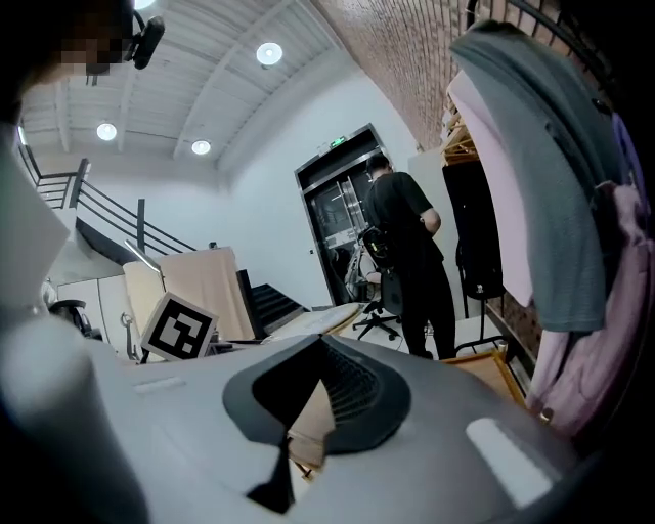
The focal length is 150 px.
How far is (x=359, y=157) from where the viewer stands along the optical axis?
2.65 metres

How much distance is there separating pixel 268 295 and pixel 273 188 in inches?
102.91

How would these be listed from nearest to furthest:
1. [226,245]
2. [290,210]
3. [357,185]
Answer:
[357,185] < [290,210] < [226,245]

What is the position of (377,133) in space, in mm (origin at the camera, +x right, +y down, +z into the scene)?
(957, -2302, 2274)

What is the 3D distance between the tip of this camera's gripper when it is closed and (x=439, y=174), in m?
1.83

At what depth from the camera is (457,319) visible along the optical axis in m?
1.26

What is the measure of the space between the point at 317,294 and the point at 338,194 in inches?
84.97

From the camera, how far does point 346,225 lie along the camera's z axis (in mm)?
3028

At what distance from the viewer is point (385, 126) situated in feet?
7.16

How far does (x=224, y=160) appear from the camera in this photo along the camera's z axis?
4.37 metres

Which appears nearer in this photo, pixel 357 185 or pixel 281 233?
pixel 357 185

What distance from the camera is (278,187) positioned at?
343.9cm

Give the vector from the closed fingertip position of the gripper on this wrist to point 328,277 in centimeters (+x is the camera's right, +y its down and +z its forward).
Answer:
(7.7, 32.1, 307.0)

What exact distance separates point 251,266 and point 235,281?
1.75m

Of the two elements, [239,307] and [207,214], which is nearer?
[239,307]

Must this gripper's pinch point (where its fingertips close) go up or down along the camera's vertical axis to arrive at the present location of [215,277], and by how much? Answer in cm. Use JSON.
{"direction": "down", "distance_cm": 25.3}

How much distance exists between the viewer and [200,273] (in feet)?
6.96

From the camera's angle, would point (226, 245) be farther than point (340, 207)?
Yes

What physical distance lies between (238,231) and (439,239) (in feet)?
15.79

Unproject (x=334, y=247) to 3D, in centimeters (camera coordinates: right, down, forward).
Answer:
(20.0, -26.6, 321.0)

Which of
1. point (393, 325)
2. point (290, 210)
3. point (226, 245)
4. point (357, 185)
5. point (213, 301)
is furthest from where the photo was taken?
point (226, 245)

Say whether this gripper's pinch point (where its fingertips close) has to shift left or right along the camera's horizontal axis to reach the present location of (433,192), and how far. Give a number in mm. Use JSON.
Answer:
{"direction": "right", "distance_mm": 1073}

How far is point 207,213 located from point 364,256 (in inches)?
189.21

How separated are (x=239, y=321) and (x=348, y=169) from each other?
3425mm

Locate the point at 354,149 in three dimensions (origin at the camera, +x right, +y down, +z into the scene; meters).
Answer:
(0.598, -2.189, 2.669)

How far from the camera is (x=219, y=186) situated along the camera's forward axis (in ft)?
14.21

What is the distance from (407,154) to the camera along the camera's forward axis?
2113mm
